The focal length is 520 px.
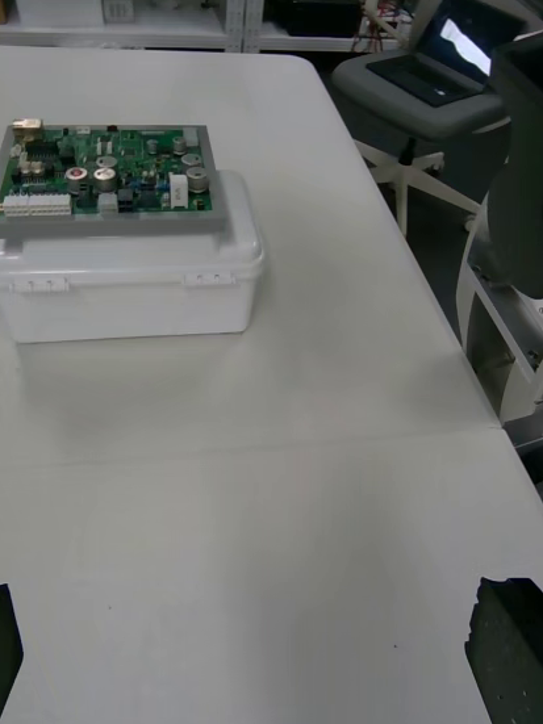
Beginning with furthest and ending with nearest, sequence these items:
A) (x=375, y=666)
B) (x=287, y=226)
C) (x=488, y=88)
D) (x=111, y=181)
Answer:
(x=488, y=88), (x=287, y=226), (x=111, y=181), (x=375, y=666)

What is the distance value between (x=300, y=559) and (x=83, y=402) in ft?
0.78

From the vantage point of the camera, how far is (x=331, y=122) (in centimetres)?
90.3

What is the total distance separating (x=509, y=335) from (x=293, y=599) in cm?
29.1

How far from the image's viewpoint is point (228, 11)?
8.692 ft

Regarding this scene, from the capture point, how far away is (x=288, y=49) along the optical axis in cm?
279.8

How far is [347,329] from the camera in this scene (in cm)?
57.6

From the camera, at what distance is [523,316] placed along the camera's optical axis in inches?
18.63

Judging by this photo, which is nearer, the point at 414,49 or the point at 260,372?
the point at 260,372

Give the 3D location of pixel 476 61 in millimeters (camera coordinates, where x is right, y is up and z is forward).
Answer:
(676, 994, 1710)

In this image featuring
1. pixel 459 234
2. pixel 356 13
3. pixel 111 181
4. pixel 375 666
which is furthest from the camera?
pixel 356 13

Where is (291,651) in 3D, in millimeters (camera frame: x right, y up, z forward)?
(14, -203, 358)

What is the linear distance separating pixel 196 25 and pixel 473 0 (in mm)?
1661

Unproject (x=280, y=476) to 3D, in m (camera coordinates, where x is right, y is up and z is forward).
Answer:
(0.008, -0.099, 0.447)

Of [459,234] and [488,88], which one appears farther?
[459,234]

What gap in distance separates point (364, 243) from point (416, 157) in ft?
5.18

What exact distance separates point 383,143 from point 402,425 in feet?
6.18

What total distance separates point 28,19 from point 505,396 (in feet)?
9.68

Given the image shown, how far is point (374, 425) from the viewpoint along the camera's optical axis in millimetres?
495

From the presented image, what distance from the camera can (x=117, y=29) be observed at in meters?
2.61

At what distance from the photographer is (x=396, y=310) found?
604mm

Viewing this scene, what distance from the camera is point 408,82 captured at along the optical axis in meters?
1.68

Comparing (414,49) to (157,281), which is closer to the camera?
(157,281)
